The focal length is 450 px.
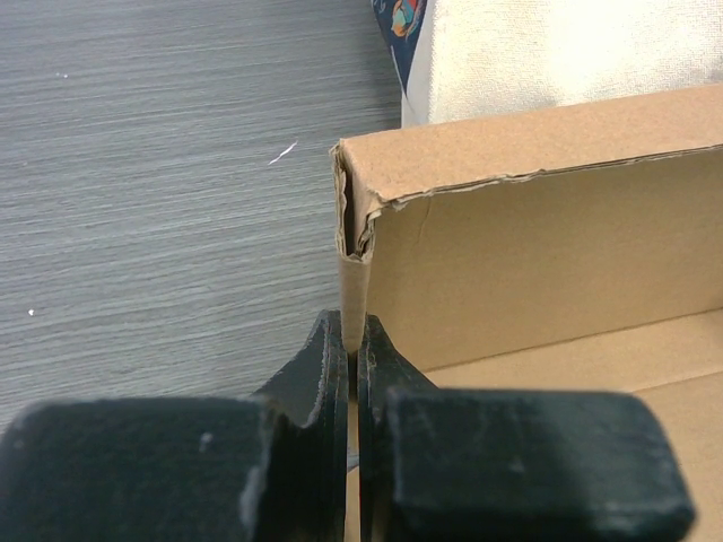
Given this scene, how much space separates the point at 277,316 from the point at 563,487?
19.6 centimetres

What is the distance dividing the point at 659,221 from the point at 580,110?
7.4cm

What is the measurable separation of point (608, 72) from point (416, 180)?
0.16 meters

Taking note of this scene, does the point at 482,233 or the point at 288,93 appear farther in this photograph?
the point at 288,93

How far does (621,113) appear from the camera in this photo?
4.30 inches

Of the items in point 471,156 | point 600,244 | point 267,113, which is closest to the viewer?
point 471,156

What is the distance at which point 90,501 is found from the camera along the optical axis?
0.097 feet

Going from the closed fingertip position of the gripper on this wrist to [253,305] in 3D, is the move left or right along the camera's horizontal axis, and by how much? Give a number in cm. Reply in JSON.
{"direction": "left", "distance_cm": 5.1}

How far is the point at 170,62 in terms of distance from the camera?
316 mm

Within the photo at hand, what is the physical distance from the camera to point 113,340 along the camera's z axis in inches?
8.30

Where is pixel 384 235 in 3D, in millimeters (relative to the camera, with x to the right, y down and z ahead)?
(7, -11, 131)

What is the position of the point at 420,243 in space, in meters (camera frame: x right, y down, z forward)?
(0.018, -0.009, 0.138)

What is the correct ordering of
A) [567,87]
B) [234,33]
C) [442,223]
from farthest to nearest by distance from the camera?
[234,33] > [567,87] > [442,223]

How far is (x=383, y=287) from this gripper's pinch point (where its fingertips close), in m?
0.02

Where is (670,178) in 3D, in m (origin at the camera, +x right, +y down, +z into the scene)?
(0.099, -0.030, 0.140)

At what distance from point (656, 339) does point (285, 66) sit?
28.8 centimetres

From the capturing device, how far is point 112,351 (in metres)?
0.21

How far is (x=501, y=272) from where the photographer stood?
6.29 inches

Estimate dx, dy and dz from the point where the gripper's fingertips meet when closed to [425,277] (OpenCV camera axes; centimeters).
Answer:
(2.5, -1.7, 0.2)

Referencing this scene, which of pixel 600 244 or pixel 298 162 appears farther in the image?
pixel 298 162

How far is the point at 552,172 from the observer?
0.312 feet

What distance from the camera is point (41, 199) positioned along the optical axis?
0.25m

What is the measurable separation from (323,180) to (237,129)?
7.1cm

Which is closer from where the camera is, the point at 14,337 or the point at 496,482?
the point at 496,482

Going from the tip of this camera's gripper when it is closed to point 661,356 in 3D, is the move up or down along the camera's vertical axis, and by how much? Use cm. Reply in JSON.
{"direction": "down", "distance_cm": 2.2}

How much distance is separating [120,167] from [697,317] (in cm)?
33.2

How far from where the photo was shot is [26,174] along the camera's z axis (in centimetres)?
26.2
